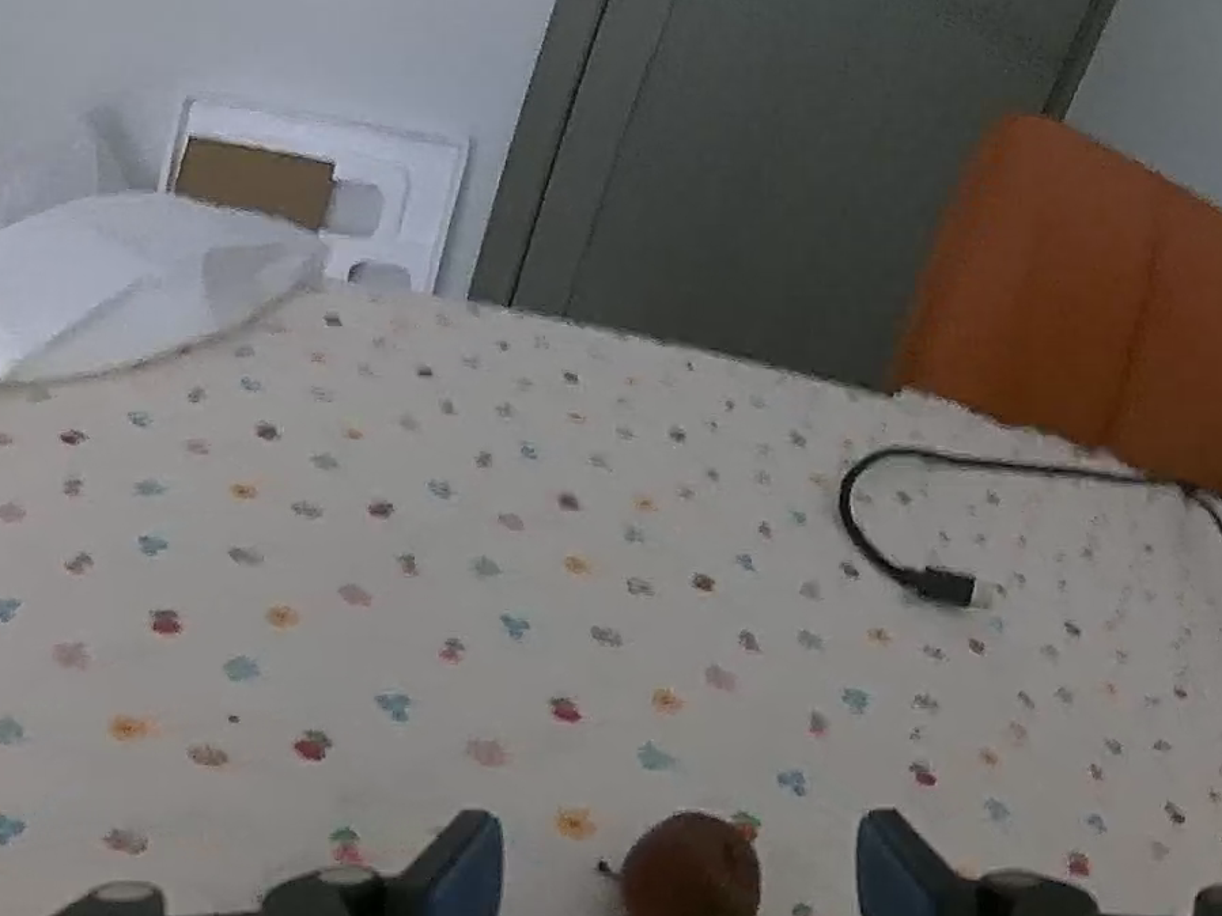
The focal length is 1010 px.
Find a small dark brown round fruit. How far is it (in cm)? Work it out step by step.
Position in the image: (693, 871)
Opposite edges: (622, 895), (759, 870)
Apparent size = sqrt((759 - 622)**2 + (895 - 870)**2) = 139 px
Real size ~ 2.3 cm
Distance from the camera = focal length * real size / apparent size = 1010 * 2.3 / 139 = 16.7 cm
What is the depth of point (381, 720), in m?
0.193
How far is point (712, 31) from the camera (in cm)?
136.9
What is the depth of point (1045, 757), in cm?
26.2
